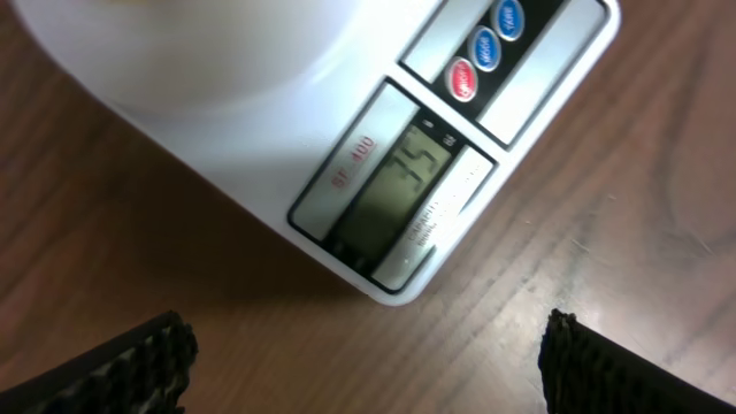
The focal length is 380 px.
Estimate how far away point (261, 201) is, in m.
0.144
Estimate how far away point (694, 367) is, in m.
0.163
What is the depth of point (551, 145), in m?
0.161
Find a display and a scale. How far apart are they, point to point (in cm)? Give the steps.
Display: at (369, 228), depth ≈ 14.6 cm
Scale: at (359, 110), depth ≈ 14.1 cm
Difference across the image ≈ 4.5 cm
Depth difference = 14.6 − 14.1 = 0.5 cm
Total distance = √(difference across the image² + depth difference²) = √(4.5² + 0.5²) = 4.5 cm
